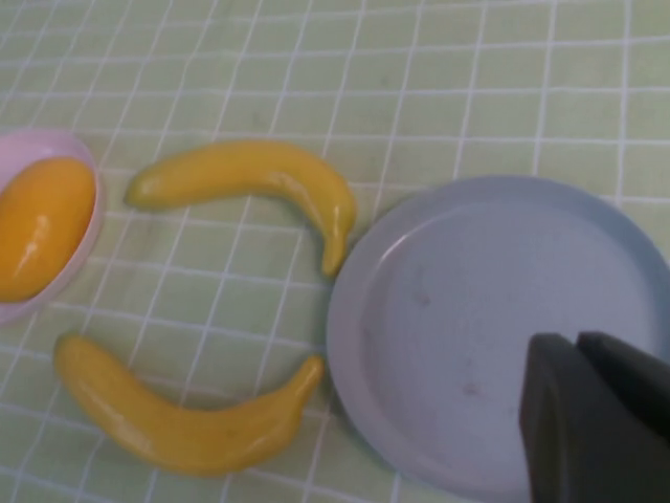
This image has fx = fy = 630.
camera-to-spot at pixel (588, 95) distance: 41.2 cm.
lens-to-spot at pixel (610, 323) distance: 34.5 cm.
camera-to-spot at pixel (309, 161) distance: 42.0 cm.
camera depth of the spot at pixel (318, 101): 47.6 cm.
